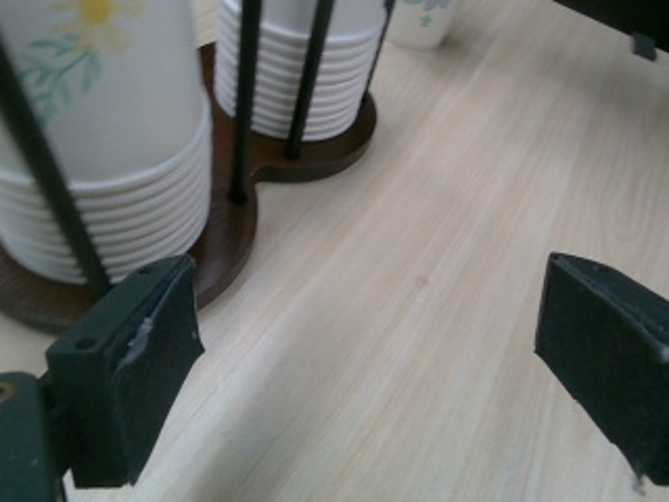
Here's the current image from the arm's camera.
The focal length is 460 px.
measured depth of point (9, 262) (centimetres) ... 14.7
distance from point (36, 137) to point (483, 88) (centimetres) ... 28.9
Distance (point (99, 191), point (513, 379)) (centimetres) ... 15.9
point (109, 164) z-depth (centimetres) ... 11.4
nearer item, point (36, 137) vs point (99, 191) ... point (36, 137)
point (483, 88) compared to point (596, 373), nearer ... point (596, 373)
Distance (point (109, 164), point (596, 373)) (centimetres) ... 11.7
